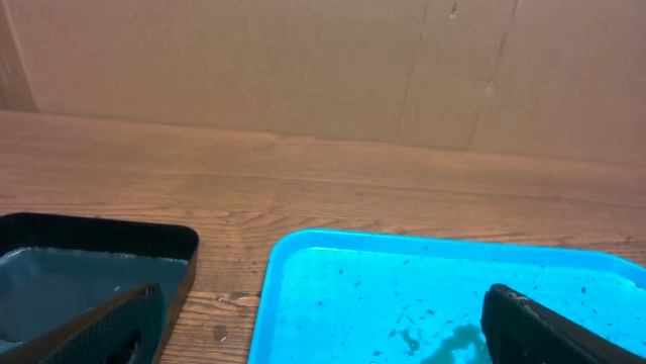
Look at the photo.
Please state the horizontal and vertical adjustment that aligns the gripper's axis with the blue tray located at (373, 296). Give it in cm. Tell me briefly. Shift 4.6 centimeters right and 15.5 centimeters down.
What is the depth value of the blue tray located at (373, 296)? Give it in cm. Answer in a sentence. The distance from the camera to the blue tray is 30.2 centimeters.
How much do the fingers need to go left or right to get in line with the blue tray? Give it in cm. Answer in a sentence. In the left-right direction, the blue tray is displaced from the claw by 4.6 centimeters right.
